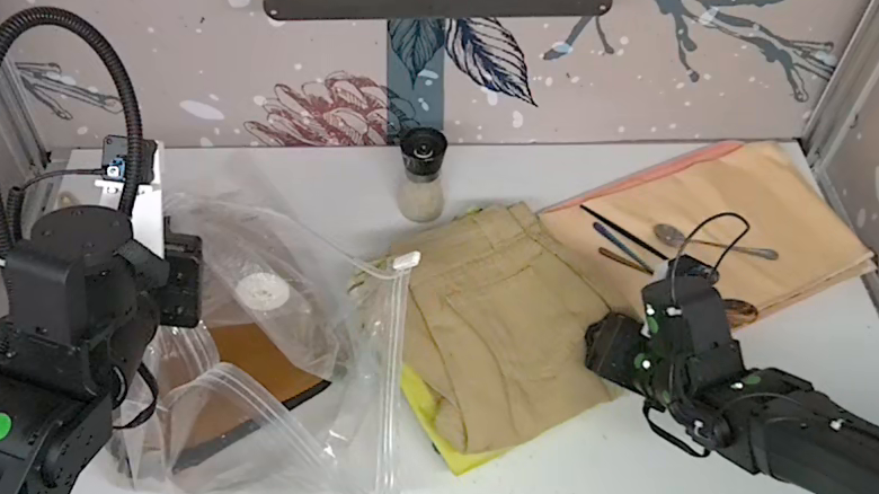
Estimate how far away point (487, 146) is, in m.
1.271
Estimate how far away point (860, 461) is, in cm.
54.3
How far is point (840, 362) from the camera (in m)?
0.991
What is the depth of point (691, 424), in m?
0.678
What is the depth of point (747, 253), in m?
1.113
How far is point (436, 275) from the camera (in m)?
0.955
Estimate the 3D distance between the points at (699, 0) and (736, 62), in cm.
12.9
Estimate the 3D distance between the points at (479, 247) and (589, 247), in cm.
20.4
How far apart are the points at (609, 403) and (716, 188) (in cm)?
43.3
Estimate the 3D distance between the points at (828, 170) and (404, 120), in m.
0.664
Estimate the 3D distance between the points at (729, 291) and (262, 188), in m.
0.654
